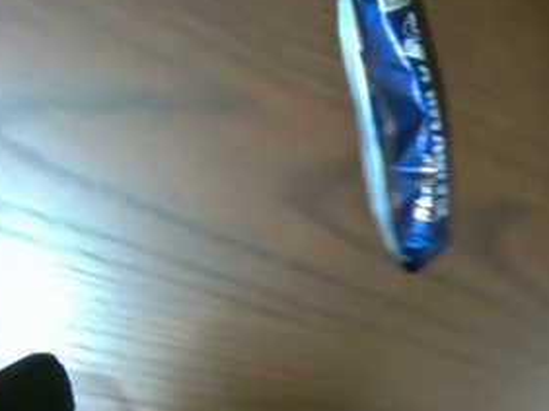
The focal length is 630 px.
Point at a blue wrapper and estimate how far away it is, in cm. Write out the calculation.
Location: (390, 69)
Opposite edges: (357, 116), (441, 100)
Size in pixels = sqrt((441 - 357)^2 + (116 - 100)^2) = 86 px
True size ≈ 3.9 cm
Depth = focal length * true size / size in pixels = 630 * 3.9 / 86 = 28.6 cm
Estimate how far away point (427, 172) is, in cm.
28.8
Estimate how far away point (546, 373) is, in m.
0.37
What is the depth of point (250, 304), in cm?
31.3
